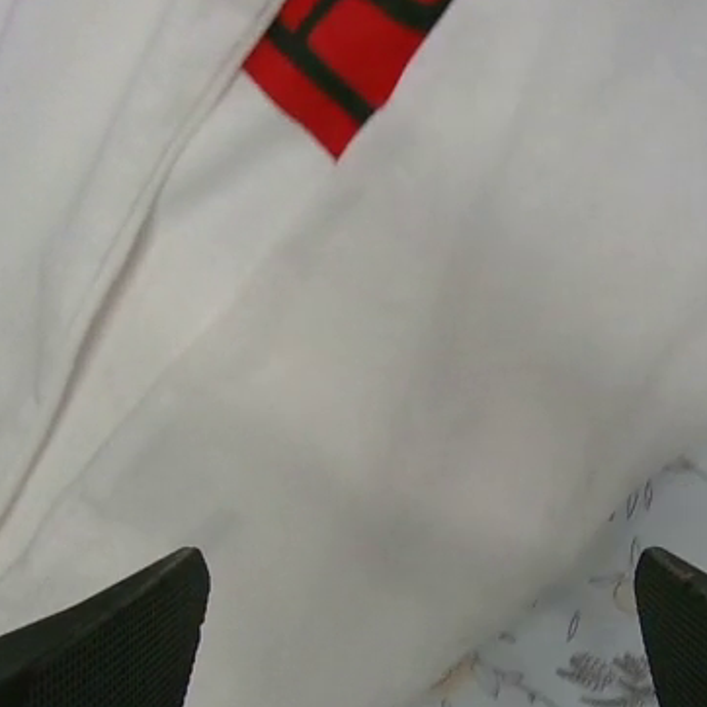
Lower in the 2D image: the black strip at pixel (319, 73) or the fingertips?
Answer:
the fingertips
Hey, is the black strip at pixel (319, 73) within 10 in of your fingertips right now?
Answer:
yes
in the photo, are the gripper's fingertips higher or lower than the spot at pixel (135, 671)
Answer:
higher
